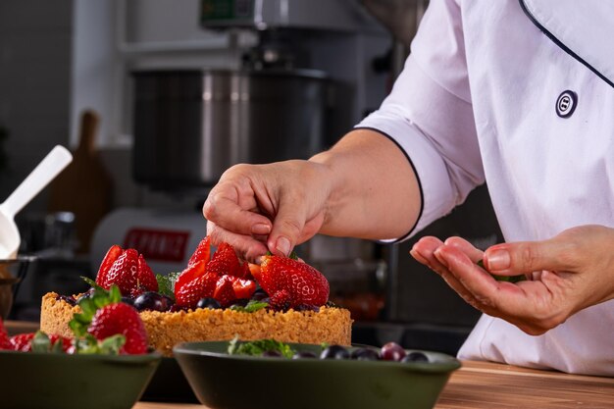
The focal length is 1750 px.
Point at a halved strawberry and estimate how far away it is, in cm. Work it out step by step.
Pixel: (292, 281)
Edges: (253, 271), (328, 295)
Span in pixels = √((328 - 253)² + (295 - 271)²) = 79 px
Real span ≈ 5.4 cm
Depth = focal length · real span / span in pixels = 1750 · 5.4 / 79 = 119.6 cm
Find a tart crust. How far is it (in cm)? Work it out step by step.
Pixel: (217, 325)
Edges: (40, 319), (349, 328)
Span in pixels = √((349 - 40)² + (328 - 319)²) = 309 px
Real span ≈ 20.2 cm
Depth = focal length · real span / span in pixels = 1750 · 20.2 / 309 = 114.4 cm
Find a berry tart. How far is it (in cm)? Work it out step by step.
Pixel: (214, 299)
Edges: (43, 296), (349, 314)
Span in pixels = √((349 - 43)² + (314 - 296)²) = 307 px
Real span ≈ 20.6 cm
Depth = focal length · real span / span in pixels = 1750 · 20.6 / 307 = 117.4 cm
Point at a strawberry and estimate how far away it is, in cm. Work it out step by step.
Pixel: (214, 277)
Edges: (175, 285), (248, 269)
Span in pixels = √((248 - 175)² + (285 - 269)²) = 75 px
Real span ≈ 5.1 cm
Depth = focal length · real span / span in pixels = 1750 · 5.1 / 75 = 119.0 cm
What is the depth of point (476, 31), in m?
1.570
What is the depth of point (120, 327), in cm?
103.4
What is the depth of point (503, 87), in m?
1.535
